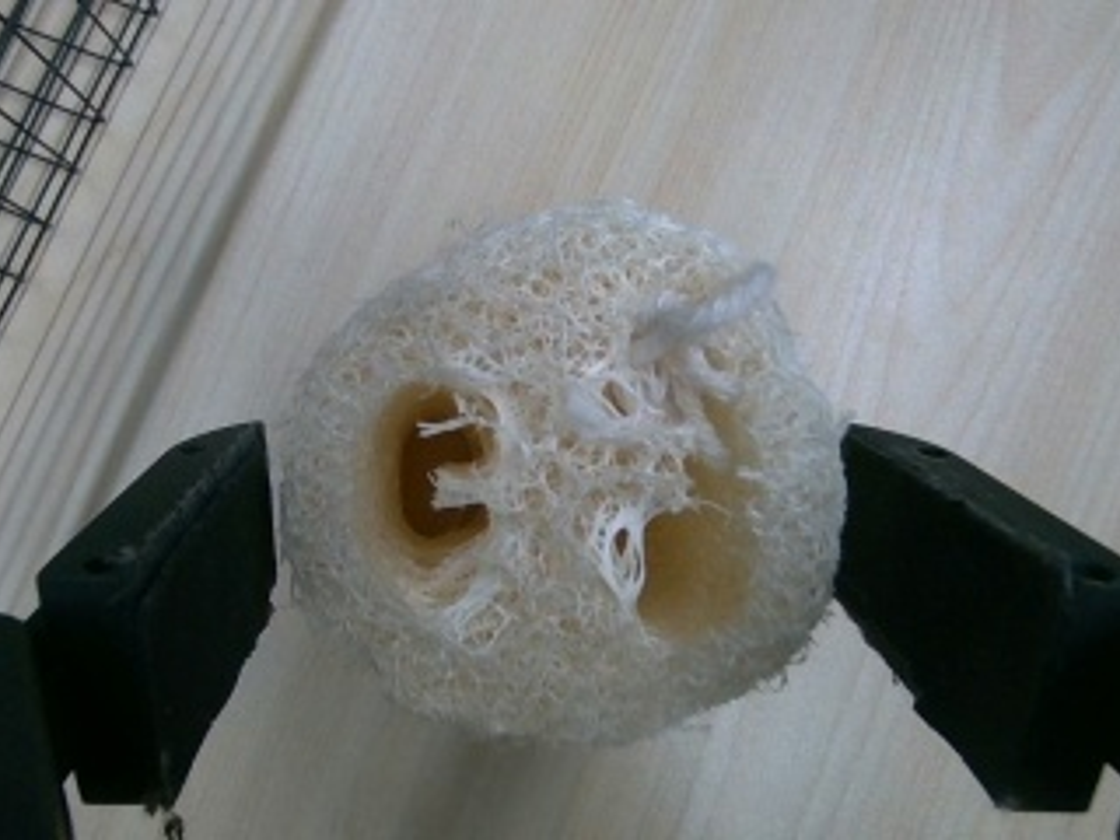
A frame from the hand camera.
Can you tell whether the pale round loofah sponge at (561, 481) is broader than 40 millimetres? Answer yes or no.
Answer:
Yes.
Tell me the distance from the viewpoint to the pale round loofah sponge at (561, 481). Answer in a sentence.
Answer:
I'd say 82 millimetres.
